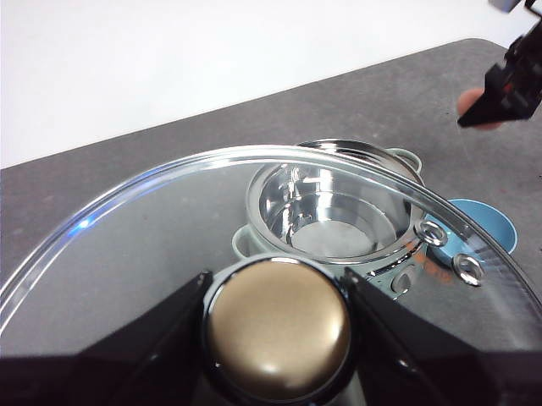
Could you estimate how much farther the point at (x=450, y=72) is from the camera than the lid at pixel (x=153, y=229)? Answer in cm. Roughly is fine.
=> The point at (x=450, y=72) sits 32 cm further back.
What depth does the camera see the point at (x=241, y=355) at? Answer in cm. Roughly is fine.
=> Around 10 cm.
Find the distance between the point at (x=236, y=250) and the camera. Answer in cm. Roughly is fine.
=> The depth is 46 cm.
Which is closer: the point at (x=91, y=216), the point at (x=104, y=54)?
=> The point at (x=91, y=216) is closer to the camera.
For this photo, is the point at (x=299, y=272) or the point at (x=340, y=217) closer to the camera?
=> the point at (x=299, y=272)
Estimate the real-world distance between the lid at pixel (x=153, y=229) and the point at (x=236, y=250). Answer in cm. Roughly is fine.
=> Around 26 cm, point to point.
